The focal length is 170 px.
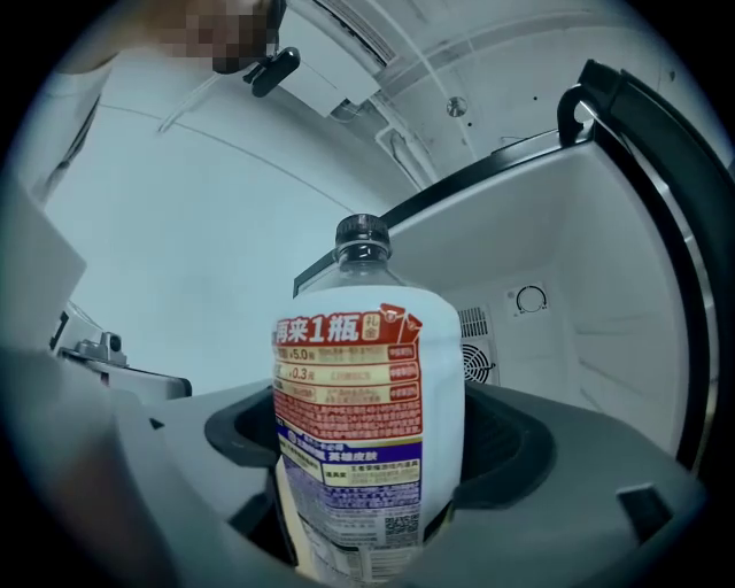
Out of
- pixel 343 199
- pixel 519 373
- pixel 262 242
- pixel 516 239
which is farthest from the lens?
pixel 343 199

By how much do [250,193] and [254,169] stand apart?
0.180 meters

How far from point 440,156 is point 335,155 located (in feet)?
5.919

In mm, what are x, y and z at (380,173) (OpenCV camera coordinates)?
(143, -1494, 1922)

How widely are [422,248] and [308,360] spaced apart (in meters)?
0.156

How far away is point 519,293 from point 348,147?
6.824 ft

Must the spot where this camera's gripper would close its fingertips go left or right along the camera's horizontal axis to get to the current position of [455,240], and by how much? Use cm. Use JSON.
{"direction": "right", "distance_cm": 9.2}

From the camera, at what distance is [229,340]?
0.517m

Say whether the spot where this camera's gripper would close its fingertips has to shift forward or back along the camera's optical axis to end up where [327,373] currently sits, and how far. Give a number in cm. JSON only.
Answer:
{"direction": "back", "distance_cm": 5.0}

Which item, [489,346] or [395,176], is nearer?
[489,346]

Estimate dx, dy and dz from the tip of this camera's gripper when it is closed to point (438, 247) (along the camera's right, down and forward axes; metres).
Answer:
(0.079, -0.101, 0.064)

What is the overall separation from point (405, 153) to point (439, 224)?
5.974 feet

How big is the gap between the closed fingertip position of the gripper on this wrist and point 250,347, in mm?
665

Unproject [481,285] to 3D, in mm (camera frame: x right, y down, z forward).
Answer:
(193, -13, 267)

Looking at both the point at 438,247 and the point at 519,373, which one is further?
the point at 519,373

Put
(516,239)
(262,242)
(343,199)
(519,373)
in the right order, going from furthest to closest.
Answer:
(343,199) → (262,242) → (519,373) → (516,239)

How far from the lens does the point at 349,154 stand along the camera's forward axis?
1512mm

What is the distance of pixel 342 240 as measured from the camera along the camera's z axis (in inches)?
3.60

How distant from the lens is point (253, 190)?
2.291ft

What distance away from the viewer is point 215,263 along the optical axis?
1.722 ft

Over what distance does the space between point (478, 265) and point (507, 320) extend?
0.111 m

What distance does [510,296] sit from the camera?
0.233 metres

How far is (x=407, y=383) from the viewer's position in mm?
56

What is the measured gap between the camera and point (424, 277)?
24.5cm

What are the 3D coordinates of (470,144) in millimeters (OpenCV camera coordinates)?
(1080, -1596, 1356)

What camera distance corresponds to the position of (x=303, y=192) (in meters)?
0.960

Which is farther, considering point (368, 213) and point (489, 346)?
point (368, 213)
